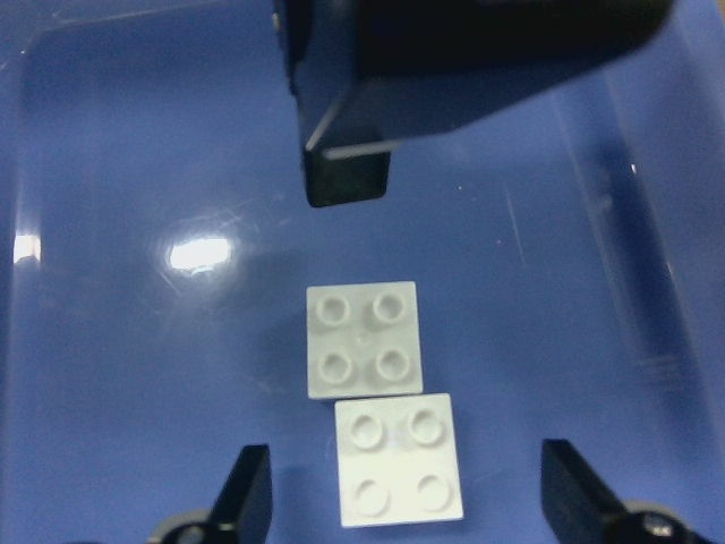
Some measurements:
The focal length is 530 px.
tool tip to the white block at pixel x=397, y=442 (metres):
0.022
